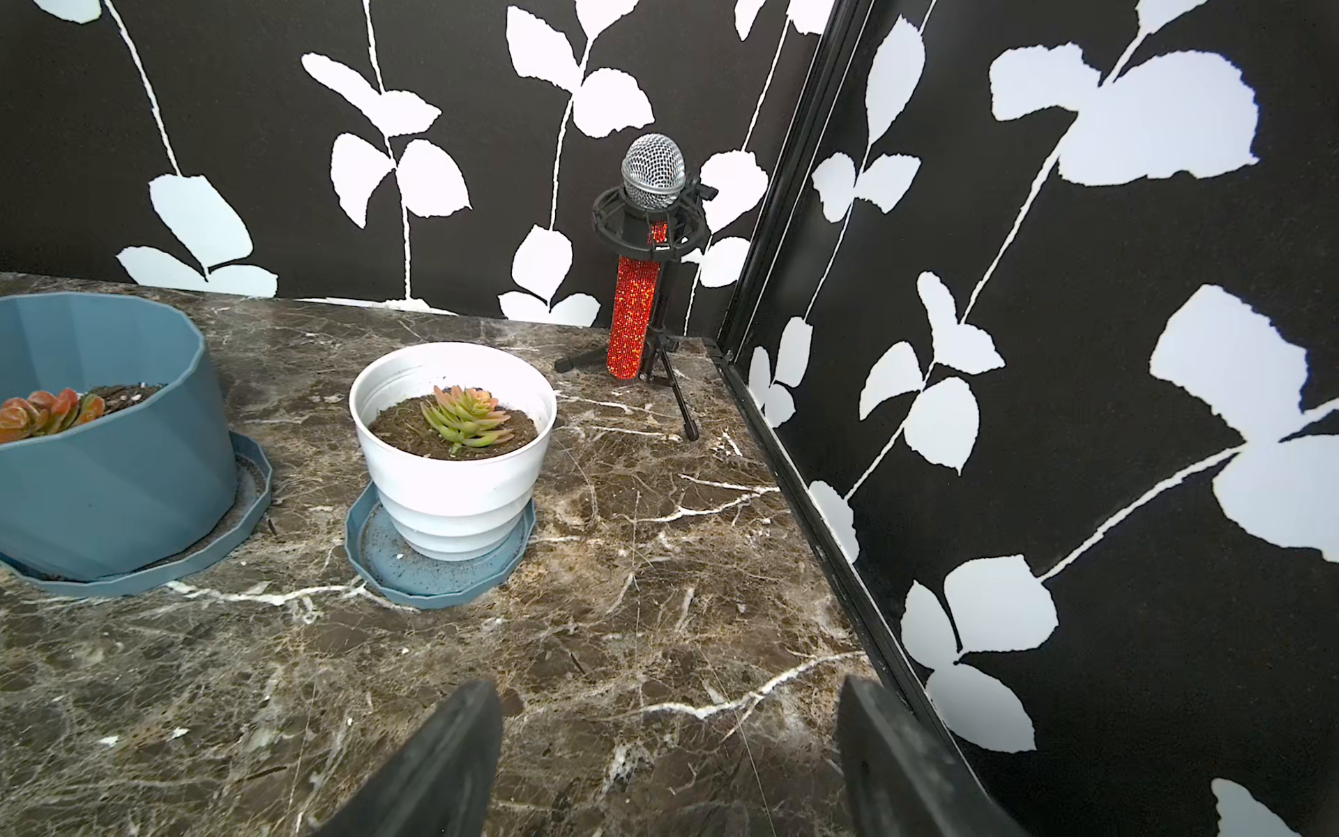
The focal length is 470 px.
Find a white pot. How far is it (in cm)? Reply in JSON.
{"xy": [453, 503], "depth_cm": 30.3}
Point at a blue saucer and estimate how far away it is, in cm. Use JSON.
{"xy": [425, 582], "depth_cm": 34.7}
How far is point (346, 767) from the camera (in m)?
0.265
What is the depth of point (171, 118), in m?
0.452
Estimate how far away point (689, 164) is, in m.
0.607
